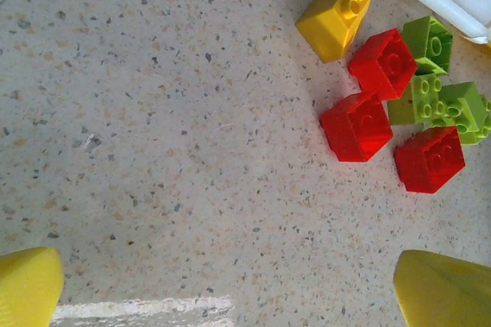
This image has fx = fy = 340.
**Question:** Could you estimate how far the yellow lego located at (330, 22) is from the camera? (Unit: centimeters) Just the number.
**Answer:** 17.8

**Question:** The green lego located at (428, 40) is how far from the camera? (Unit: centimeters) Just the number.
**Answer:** 23.0

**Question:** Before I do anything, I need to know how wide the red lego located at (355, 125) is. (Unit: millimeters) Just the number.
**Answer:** 37

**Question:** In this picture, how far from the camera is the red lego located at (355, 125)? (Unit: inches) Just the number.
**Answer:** 7.4

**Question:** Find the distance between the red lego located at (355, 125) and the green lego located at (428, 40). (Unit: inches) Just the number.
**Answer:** 3.9

